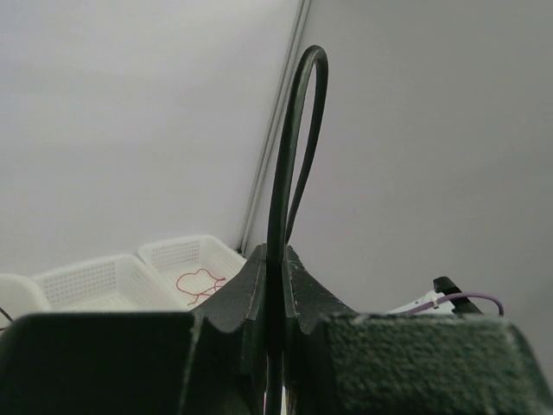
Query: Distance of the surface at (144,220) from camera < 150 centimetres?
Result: yes
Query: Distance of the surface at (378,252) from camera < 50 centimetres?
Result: no
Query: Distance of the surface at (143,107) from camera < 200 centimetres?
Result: yes
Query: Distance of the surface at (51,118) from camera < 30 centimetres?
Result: no
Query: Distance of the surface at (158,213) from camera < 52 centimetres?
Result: no
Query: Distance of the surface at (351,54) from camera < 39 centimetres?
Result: no
